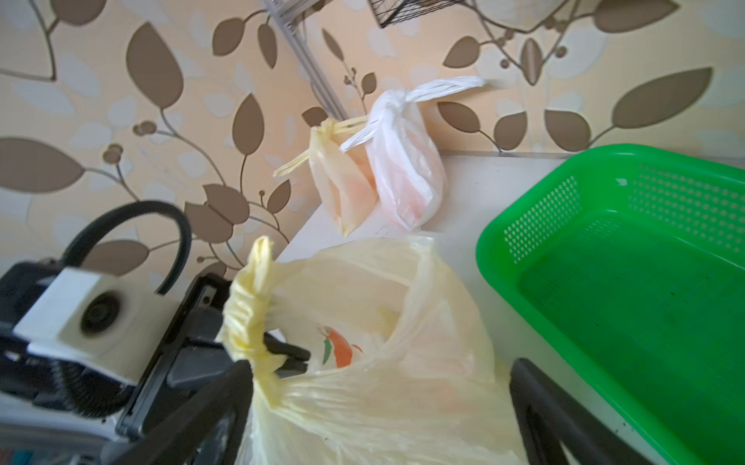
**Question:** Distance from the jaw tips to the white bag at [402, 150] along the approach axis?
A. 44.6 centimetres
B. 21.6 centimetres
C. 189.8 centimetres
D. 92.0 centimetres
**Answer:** A. 44.6 centimetres

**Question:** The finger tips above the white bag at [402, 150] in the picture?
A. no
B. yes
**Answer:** A. no

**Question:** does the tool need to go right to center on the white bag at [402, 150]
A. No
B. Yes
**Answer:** B. Yes

